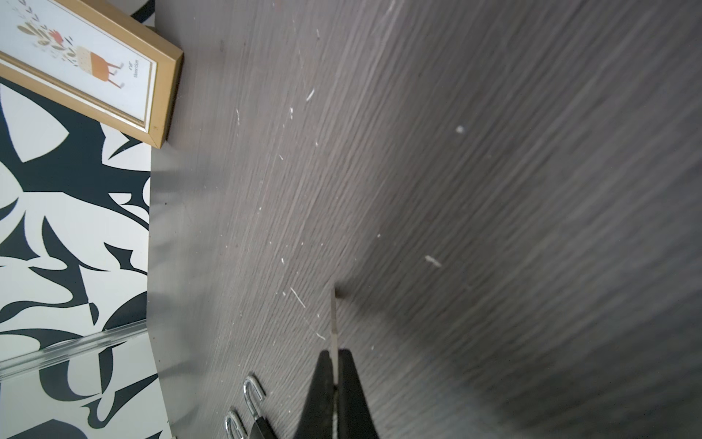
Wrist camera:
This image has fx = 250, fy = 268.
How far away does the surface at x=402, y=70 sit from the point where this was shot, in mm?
92 mm
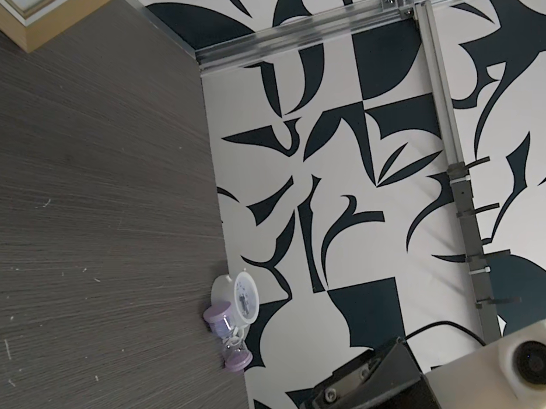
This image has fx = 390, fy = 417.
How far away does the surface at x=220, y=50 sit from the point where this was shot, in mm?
859 mm
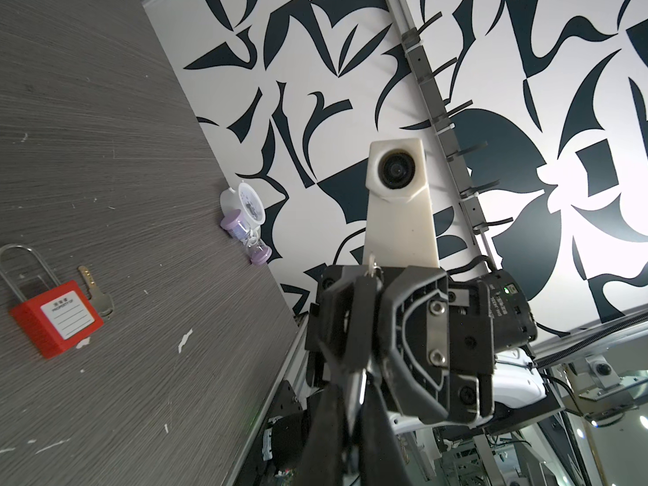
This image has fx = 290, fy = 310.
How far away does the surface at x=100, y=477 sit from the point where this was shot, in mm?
260 mm
